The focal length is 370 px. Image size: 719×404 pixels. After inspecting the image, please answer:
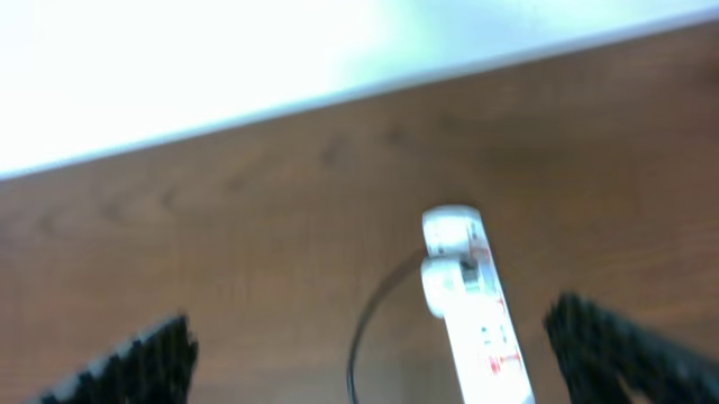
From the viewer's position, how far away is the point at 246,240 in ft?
1.546

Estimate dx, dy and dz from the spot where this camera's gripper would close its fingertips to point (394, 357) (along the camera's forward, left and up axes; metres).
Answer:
(0.299, -0.042, -0.136)

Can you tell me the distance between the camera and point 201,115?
527 millimetres

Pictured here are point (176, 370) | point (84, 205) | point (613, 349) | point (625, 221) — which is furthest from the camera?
point (84, 205)

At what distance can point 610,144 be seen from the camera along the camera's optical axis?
44.1 cm

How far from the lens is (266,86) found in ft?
1.607

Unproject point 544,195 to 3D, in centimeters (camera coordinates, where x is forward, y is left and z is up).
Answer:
(43.1, -22.4, 0.5)

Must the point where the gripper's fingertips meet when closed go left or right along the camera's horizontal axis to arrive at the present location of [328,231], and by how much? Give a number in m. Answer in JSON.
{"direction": "left", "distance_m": 0.034}

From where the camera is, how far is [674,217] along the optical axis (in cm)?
39.9

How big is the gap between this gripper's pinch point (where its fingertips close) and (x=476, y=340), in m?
0.313

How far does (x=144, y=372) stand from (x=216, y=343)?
0.401 metres

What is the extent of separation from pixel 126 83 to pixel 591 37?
60.2cm

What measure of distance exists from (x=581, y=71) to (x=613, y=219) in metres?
0.206

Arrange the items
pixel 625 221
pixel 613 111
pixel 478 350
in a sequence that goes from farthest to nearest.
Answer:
pixel 613 111
pixel 625 221
pixel 478 350

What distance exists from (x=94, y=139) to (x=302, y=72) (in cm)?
34.1

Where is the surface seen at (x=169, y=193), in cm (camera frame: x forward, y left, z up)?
(51.8, 26.7, 1.0)

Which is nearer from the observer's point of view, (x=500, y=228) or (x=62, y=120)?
(x=500, y=228)

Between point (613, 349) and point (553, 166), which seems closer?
point (613, 349)

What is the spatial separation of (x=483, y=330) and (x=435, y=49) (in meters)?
0.341

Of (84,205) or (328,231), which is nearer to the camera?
(328,231)

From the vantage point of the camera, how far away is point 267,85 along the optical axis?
49.0 centimetres

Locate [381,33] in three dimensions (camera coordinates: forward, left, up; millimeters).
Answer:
(431, -30, 198)

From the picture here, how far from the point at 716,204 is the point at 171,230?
0.655 metres

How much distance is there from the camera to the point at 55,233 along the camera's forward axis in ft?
1.723

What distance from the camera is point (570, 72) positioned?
1.584 feet

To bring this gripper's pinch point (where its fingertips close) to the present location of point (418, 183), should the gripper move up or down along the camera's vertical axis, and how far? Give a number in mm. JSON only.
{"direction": "up", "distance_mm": 56}

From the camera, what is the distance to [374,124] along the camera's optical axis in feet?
1.646
